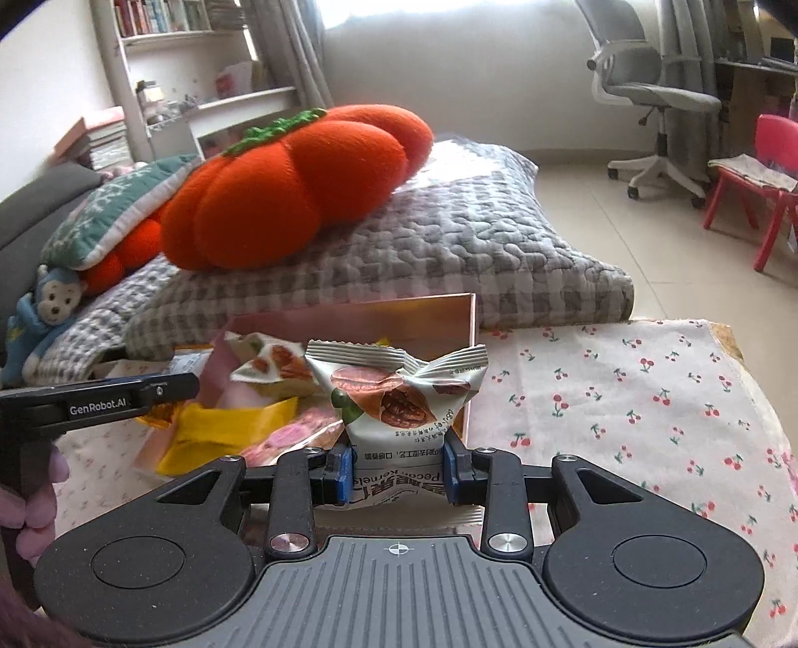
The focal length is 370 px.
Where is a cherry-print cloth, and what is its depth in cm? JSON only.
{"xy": [652, 401], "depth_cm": 22.7}
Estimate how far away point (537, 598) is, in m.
0.04
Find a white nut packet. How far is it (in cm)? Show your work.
Position in the image: (397, 404)
Edges: (392, 501), (396, 349)
Span in the image = sqrt((396 - 392)**2 + (501 - 349)**2) = 152 px
Physical span ~ 5.4 cm
Distance = focal length * physical span / span in the image = 370 * 5.4 / 152 = 13.1 cm
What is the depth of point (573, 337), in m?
0.30
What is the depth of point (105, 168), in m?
0.84
